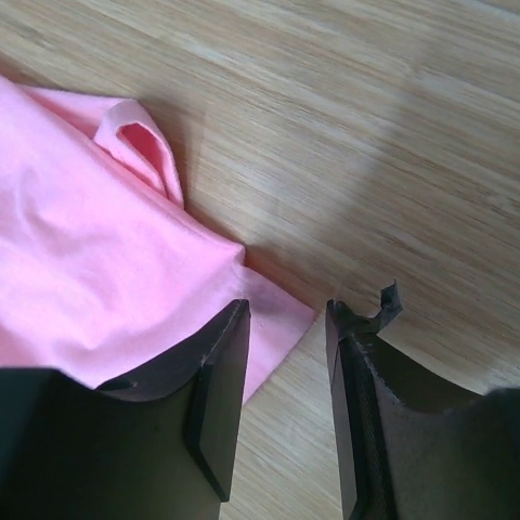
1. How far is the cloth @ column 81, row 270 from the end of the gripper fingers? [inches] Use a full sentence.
The separation between the fingertips and the cloth measures 4.2 in.
